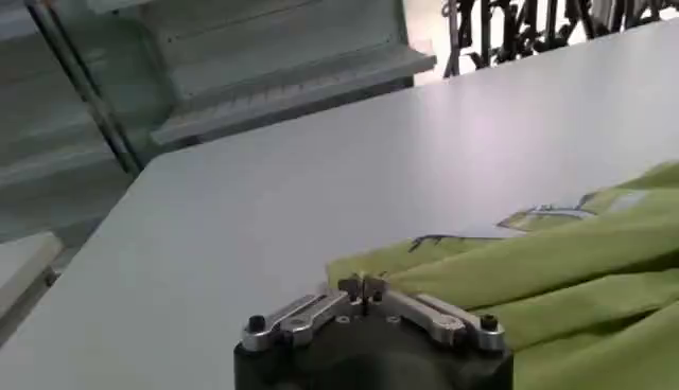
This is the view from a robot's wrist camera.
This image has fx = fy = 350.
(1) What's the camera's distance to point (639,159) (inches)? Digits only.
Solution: 12.8
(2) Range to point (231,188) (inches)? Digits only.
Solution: 18.5
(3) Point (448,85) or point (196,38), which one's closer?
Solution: point (448,85)
